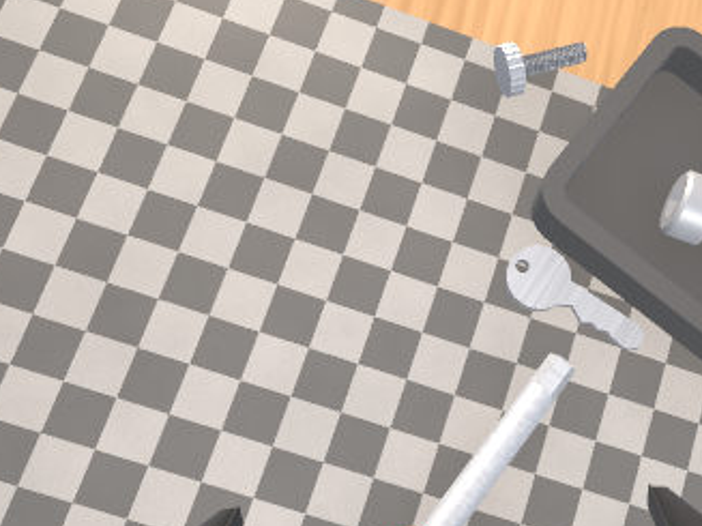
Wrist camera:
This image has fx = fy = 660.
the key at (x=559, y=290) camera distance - 0.181 m.
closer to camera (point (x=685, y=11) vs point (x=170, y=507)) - Point (x=170, y=507).
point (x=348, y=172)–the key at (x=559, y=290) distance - 0.069 m.
